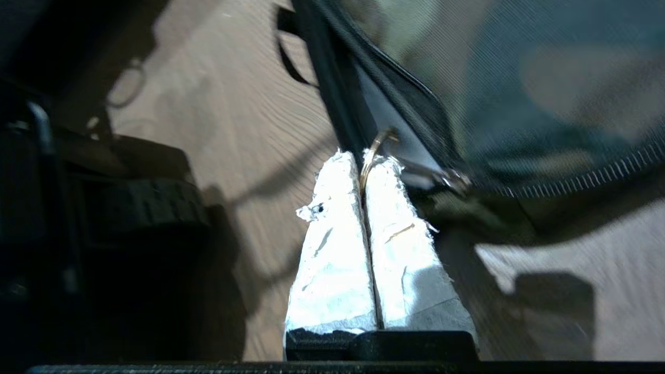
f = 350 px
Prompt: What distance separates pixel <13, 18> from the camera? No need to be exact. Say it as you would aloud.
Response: Fifty-four centimetres

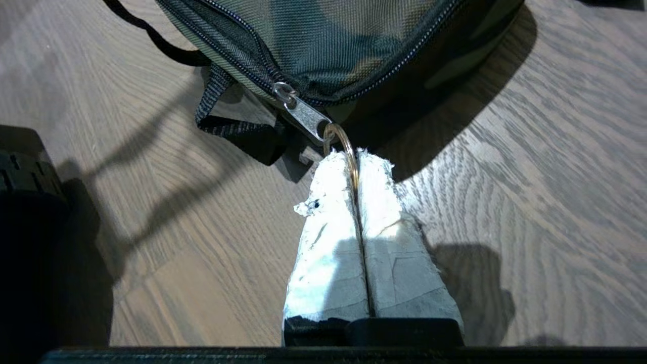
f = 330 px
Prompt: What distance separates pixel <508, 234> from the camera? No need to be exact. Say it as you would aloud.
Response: Twenty-seven centimetres

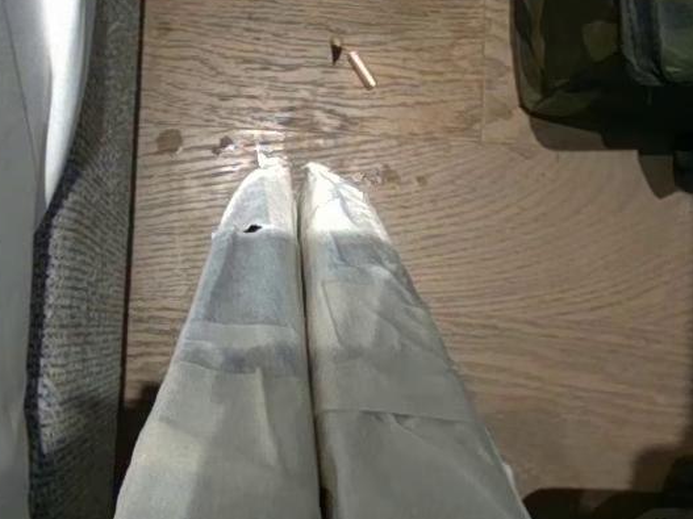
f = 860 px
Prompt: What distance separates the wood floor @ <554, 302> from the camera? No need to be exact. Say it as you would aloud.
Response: Sixty-eight centimetres

